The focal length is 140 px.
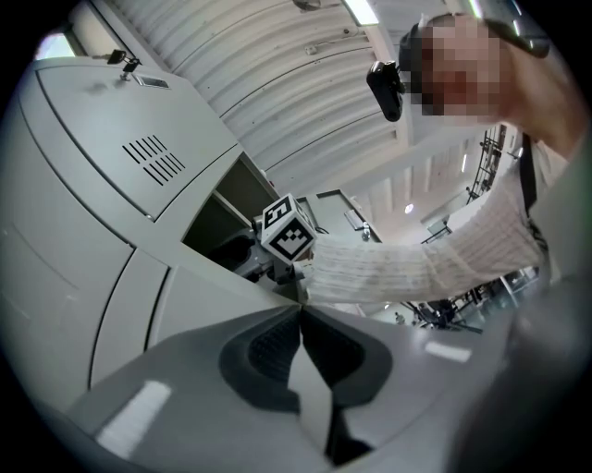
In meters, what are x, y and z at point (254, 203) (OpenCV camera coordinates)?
(-0.170, -0.130, 0.532)

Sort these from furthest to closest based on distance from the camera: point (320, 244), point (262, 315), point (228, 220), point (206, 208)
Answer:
point (228, 220), point (206, 208), point (320, 244), point (262, 315)

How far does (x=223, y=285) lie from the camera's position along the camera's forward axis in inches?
5.13

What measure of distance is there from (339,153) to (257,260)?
1671mm

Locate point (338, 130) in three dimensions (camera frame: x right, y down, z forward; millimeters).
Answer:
(430, -1132, 1251)

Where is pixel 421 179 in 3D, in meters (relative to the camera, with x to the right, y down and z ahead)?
(4.199, -1.933, 3.632)

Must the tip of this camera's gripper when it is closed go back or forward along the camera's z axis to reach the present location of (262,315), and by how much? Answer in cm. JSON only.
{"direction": "back", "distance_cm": 2.5}

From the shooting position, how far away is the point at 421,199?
424.4 cm

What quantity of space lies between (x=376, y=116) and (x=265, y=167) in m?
1.384

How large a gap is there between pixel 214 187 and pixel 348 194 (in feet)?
5.359

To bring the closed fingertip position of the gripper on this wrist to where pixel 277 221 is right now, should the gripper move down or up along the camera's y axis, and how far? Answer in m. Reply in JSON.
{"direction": "up", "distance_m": 0.075}

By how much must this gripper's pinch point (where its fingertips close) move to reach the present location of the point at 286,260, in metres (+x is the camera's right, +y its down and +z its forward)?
(-0.026, -0.014, 0.111)

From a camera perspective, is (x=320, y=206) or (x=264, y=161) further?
(x=264, y=161)

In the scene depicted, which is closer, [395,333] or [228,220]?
[395,333]

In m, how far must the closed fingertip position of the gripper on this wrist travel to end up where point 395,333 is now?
0.070

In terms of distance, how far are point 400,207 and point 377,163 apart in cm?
427.7

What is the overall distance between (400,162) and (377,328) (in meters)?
1.980

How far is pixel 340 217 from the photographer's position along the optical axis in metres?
0.464

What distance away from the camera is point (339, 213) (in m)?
0.481

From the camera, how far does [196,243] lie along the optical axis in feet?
1.113

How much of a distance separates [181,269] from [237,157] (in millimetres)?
346

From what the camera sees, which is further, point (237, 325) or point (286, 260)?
point (286, 260)

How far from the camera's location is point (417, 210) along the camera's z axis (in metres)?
4.492

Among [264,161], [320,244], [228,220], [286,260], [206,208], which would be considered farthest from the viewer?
[264,161]

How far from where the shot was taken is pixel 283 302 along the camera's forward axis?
0.717 feet

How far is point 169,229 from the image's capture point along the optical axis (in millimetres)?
103

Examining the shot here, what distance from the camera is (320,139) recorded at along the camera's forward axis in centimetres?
130.5
